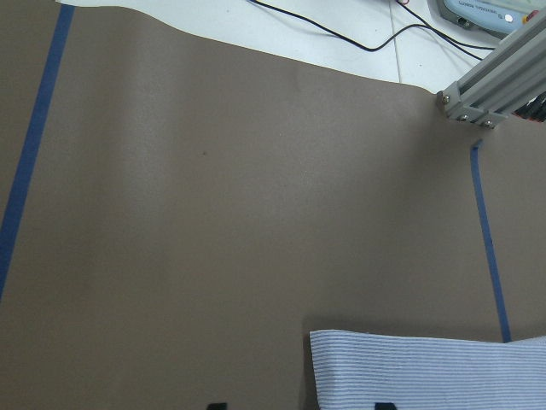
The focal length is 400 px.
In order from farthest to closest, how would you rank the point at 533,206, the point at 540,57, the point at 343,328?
the point at 533,206
the point at 540,57
the point at 343,328

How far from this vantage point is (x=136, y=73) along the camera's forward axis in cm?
32.1

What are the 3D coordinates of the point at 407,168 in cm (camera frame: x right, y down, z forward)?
(12.8, -3.7, 38.1)

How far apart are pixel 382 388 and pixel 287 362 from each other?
7.7cm

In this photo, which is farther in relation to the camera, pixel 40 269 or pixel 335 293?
pixel 335 293

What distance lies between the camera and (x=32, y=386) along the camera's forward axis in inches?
8.97

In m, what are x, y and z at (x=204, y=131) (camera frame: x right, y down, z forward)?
(-0.056, -0.062, 0.323)

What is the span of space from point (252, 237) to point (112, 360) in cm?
12.5

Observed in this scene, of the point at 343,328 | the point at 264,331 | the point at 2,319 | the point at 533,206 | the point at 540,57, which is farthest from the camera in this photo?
the point at 533,206

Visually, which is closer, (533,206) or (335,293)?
(335,293)

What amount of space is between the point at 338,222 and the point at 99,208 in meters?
0.186

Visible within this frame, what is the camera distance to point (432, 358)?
31.3 centimetres

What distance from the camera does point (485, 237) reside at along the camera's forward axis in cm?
38.2

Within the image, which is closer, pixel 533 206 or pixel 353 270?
pixel 353 270

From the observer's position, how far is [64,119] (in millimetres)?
289

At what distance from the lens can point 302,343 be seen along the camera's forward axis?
11.36 inches

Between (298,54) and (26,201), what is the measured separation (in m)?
0.391

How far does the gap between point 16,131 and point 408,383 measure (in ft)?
1.108

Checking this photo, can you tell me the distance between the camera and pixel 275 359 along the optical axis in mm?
278

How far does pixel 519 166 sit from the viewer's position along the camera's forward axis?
43.5 cm

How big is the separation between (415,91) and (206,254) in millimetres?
286

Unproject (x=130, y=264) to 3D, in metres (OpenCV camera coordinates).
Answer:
(-0.097, 0.039, 0.269)

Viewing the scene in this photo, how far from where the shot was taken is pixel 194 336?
0.266 meters
